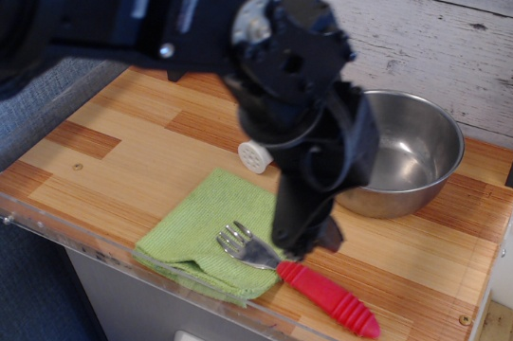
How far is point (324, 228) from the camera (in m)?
0.289
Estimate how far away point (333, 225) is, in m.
0.301
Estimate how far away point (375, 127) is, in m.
0.272
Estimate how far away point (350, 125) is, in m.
0.239
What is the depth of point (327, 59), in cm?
22.4
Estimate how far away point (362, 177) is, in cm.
27.0
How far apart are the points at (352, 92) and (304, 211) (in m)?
0.063
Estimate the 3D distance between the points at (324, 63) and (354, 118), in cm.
2.8
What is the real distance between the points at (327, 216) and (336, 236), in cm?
2.1
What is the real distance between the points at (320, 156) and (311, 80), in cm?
4.6
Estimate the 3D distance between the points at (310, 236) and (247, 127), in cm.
6.8
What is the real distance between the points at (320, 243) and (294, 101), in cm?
9.9
